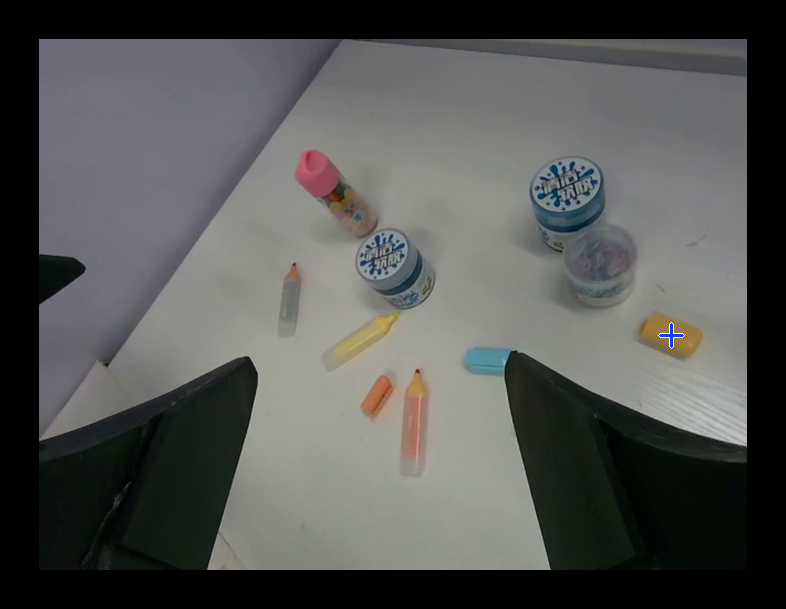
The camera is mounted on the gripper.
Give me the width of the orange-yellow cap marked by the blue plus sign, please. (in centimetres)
Roughly 2.8 cm.
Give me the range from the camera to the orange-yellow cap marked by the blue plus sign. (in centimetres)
35.1 cm.
